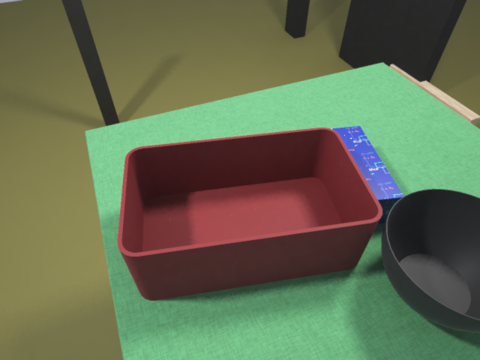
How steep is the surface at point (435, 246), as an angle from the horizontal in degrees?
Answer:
51
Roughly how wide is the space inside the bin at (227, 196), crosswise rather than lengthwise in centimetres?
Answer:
22.4
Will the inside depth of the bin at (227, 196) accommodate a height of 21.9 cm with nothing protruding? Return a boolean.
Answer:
false
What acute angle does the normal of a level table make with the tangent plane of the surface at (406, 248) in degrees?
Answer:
40
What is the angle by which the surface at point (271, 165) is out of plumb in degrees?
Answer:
0
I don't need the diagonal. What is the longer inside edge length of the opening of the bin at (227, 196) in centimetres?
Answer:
39.4
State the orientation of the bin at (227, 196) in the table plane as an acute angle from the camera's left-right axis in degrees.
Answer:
10
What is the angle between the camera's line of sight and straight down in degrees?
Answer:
43
